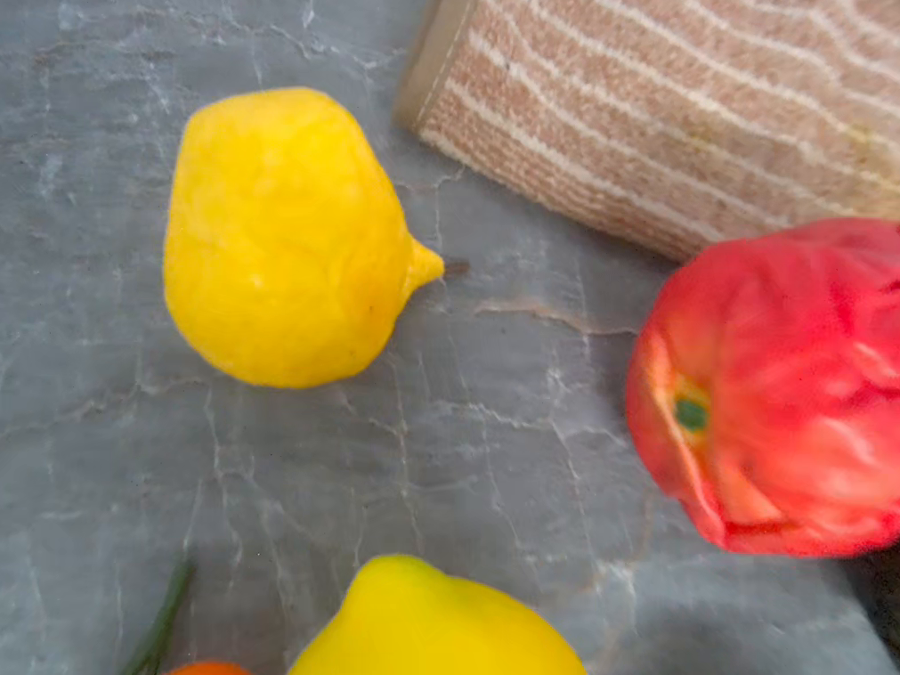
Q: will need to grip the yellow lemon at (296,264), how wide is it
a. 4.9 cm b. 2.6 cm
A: a
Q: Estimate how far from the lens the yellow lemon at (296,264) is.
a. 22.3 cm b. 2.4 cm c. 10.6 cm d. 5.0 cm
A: c
